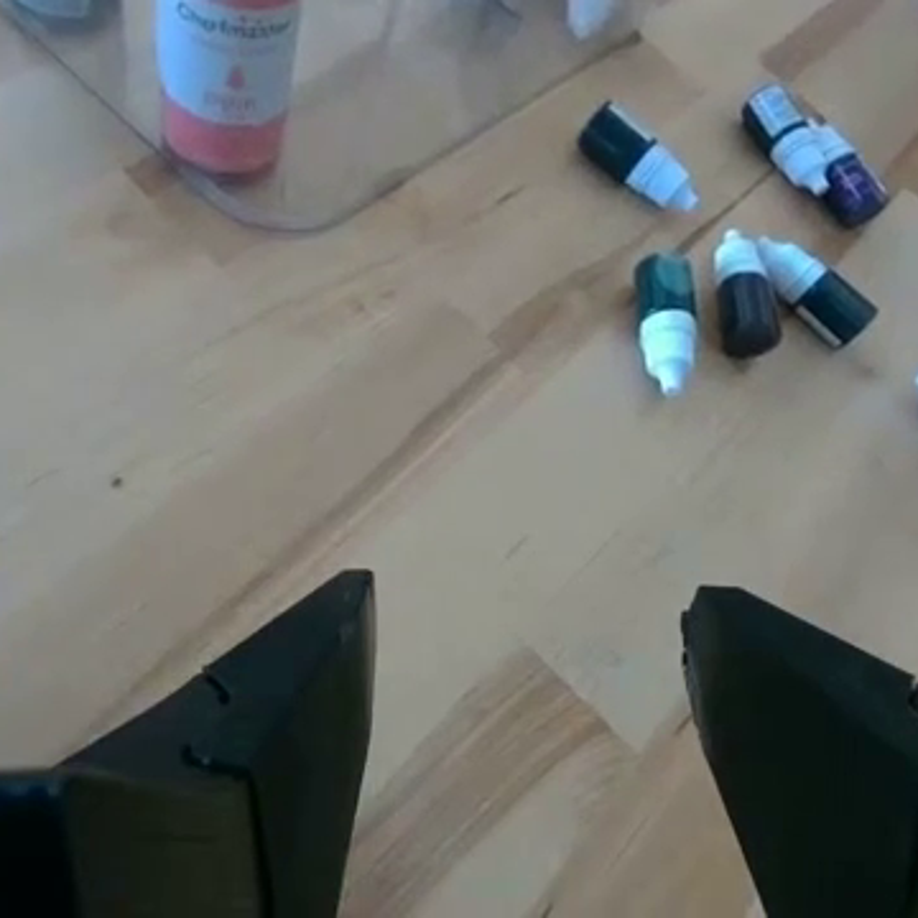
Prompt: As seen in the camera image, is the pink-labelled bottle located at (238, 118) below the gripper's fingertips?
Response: No.

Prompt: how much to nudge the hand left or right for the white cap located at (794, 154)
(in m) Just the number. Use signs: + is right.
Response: +0.119

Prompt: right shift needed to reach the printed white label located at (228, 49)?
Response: No.

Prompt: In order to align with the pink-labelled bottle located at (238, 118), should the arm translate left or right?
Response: left

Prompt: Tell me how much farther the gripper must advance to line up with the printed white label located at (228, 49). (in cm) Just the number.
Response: 13.6

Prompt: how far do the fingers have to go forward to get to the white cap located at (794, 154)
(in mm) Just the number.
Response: 249

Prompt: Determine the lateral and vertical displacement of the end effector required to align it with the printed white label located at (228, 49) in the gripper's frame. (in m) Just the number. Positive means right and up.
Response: [-0.070, +0.084]

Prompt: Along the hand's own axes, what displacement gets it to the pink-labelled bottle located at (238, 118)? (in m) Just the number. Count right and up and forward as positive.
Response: [-0.073, +0.068, +0.149]

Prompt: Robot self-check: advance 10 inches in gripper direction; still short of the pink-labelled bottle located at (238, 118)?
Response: No.

